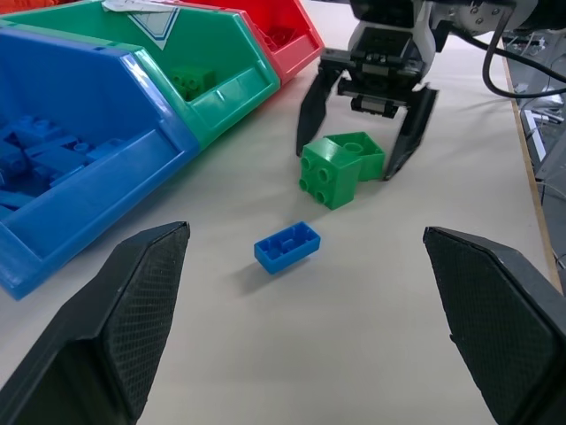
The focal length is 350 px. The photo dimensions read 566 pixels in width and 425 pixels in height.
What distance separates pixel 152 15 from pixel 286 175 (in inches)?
7.58

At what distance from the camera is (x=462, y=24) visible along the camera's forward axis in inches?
9.52

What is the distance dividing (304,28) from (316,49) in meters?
0.02

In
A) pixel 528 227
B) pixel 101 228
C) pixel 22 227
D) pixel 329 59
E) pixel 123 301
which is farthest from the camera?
pixel 329 59

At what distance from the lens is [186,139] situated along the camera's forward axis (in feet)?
0.65

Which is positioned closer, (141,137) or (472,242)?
(472,242)

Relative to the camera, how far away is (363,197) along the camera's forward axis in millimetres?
226

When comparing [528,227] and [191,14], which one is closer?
[528,227]

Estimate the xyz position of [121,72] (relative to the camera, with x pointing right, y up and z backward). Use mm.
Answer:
(-87, 77, -186)

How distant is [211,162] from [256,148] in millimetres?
37

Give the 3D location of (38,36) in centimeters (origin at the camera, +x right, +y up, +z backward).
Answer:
(-14.4, 10.5, -20.3)

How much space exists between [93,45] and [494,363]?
0.746ft

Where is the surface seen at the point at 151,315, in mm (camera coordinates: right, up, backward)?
(-27, -21, -72)

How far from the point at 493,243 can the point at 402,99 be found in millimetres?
195

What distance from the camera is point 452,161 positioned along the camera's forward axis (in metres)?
0.26

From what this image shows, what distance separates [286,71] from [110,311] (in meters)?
0.29

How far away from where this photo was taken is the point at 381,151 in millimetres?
225

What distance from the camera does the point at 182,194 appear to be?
0.742 feet

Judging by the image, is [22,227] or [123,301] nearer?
[123,301]

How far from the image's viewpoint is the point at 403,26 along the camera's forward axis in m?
0.23

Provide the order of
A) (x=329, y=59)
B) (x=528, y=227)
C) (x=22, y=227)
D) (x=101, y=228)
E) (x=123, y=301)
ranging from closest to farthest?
(x=123, y=301), (x=22, y=227), (x=101, y=228), (x=528, y=227), (x=329, y=59)

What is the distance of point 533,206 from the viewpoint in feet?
0.73

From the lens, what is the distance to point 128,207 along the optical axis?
6.72 inches
